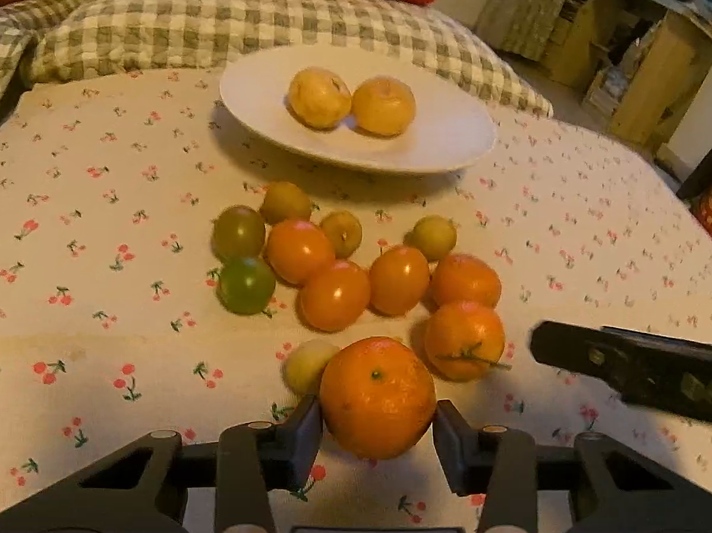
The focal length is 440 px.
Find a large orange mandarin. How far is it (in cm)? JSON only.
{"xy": [378, 393], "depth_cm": 13.6}
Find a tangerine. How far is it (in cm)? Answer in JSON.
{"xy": [464, 340], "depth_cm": 19.4}
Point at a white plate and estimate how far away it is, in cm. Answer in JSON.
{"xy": [450, 131], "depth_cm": 32.8}
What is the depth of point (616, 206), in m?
0.407
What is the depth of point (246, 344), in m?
0.197
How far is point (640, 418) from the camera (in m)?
0.228
